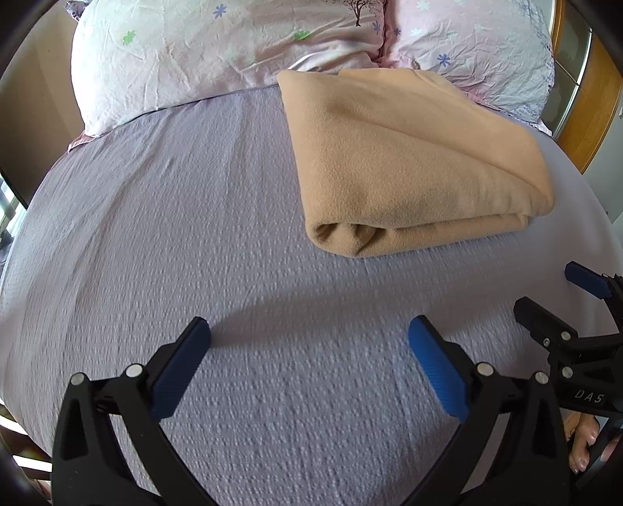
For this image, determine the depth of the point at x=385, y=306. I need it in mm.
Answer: The point at x=385, y=306 sits about 115 mm away.
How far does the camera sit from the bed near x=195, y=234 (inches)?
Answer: Somewhere near 5.4 in.
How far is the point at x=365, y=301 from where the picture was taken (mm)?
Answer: The camera is 117 mm from the point at x=365, y=301.
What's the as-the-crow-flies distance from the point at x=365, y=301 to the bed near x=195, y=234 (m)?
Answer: The distance is about 0.110 m.
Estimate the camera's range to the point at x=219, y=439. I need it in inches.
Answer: About 3.1 in.
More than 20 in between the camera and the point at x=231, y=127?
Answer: No.
